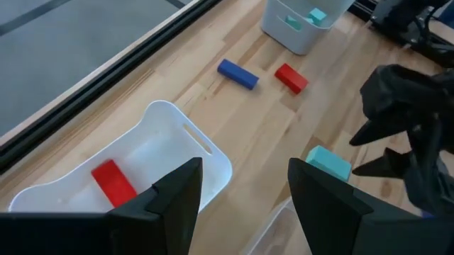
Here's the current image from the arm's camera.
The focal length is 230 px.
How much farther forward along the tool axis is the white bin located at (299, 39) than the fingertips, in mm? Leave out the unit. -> 397
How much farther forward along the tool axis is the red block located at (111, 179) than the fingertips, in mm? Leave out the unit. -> 154
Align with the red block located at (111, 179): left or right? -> left
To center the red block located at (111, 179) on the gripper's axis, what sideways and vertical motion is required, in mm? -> 160 to the left, 103 down
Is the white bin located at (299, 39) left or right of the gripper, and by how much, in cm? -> 12.9 to the right
